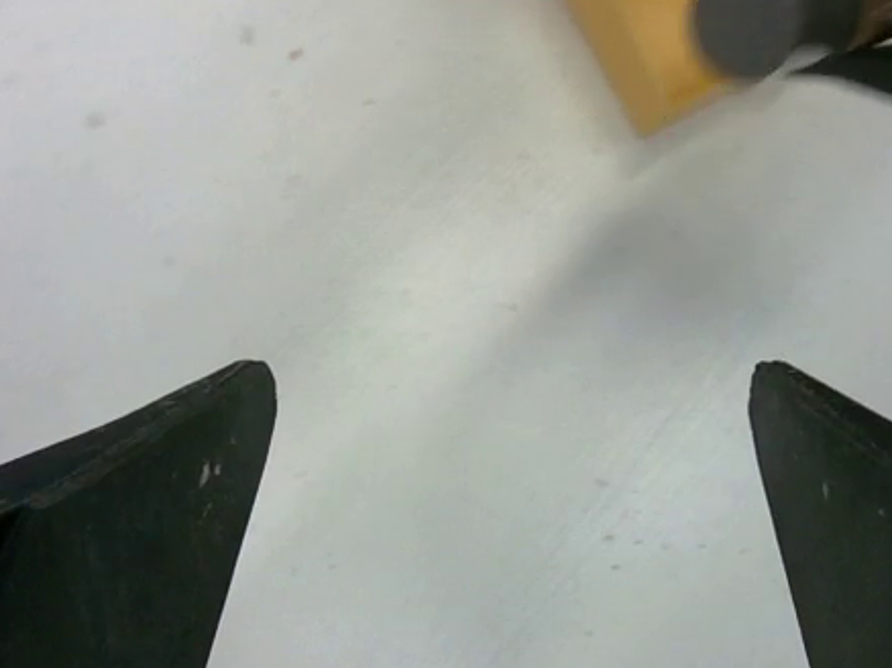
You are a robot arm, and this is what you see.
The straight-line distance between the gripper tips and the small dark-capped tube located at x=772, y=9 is 5.1 inches.
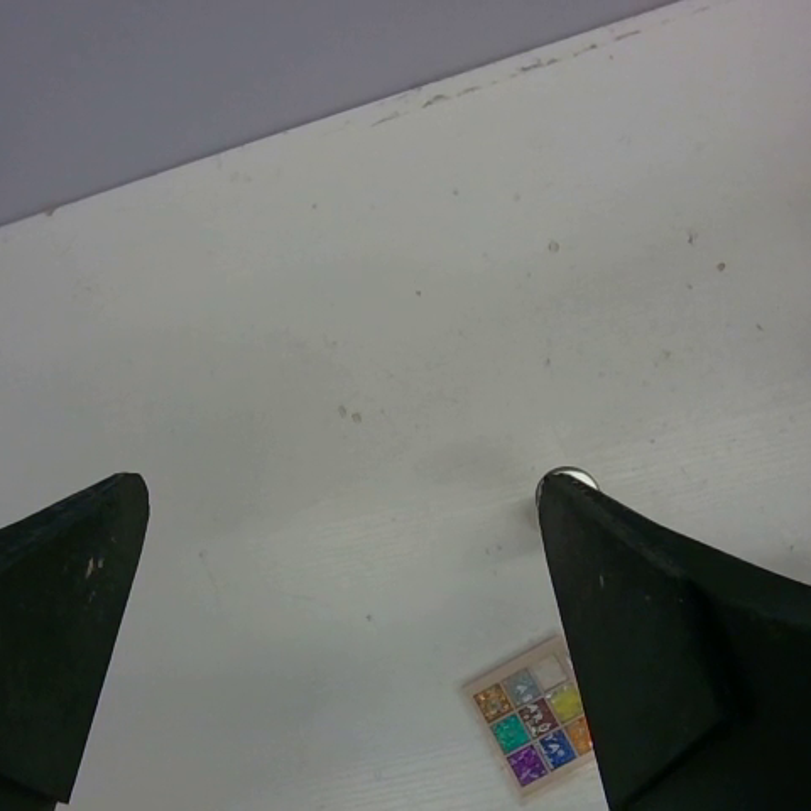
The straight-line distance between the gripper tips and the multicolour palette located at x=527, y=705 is 12.2 inches.
